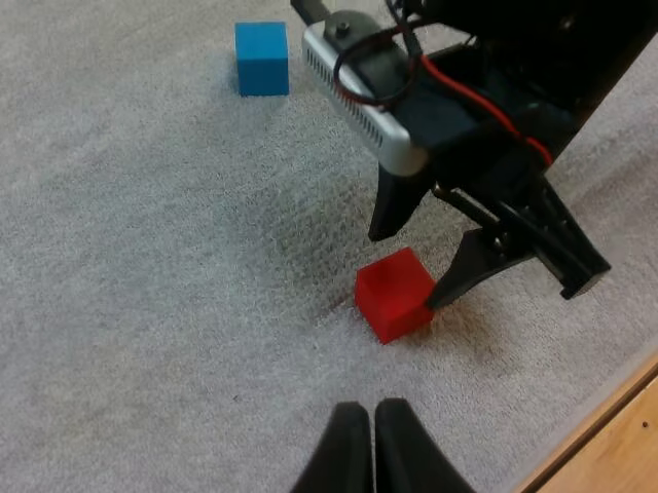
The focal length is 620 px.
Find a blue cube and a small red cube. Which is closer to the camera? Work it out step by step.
Blue cube: pixel (261, 45), depth ≈ 49.3 cm
Small red cube: pixel (394, 287), depth ≈ 39.0 cm
Depths: 39.0 < 49.3
Closer: small red cube
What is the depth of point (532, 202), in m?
0.30
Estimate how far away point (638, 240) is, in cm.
46.2
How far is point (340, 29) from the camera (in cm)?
26.2
